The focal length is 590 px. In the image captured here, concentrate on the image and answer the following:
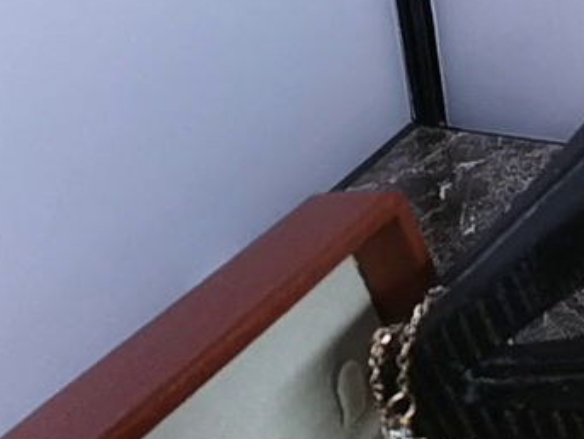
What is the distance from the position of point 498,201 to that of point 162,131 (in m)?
0.28

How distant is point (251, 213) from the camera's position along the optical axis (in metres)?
0.53

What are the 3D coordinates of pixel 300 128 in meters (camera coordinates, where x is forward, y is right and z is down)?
(0.557, 0.008, -0.087)

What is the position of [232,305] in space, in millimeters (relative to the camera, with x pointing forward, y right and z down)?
(101, -10, 15)

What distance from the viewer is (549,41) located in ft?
1.82

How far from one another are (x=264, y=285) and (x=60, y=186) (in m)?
0.33

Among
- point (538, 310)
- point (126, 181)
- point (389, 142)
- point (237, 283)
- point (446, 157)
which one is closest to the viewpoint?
point (538, 310)

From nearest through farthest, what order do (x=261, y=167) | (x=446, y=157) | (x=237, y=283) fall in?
(x=237, y=283) → (x=261, y=167) → (x=446, y=157)

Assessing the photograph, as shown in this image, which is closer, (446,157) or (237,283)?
(237,283)

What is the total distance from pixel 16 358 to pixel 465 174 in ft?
1.36

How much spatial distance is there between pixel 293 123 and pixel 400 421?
471 mm

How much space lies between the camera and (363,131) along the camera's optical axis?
63.0 cm

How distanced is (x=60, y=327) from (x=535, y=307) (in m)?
0.40

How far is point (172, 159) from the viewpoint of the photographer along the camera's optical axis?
1.498 feet

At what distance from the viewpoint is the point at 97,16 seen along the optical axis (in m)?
0.38

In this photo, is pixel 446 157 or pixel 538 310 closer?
pixel 538 310

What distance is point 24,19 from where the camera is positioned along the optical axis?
34.1 centimetres

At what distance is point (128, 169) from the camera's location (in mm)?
428

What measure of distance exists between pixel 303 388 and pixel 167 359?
0.117 ft

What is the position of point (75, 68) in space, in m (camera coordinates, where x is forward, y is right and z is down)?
(0.379, -0.152, -0.101)

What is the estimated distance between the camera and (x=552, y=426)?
0.08 meters

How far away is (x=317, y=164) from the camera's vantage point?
586 mm

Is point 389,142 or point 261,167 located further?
point 389,142
